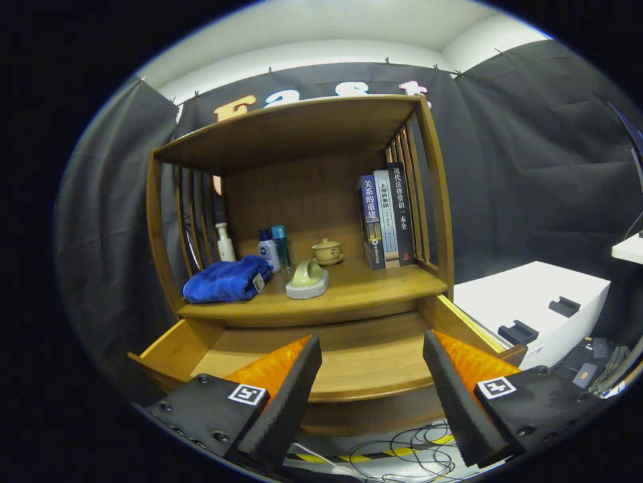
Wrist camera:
Input: How far from the camera would you say the small lidded teapot is in cm? Leave out the unit.
Output: 59.8
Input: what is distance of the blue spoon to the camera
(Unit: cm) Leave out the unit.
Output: Can't see any blue spoon.
Input: Quick one: depth of the white pump bottle in cm? Leave out the unit.
Output: 60.4
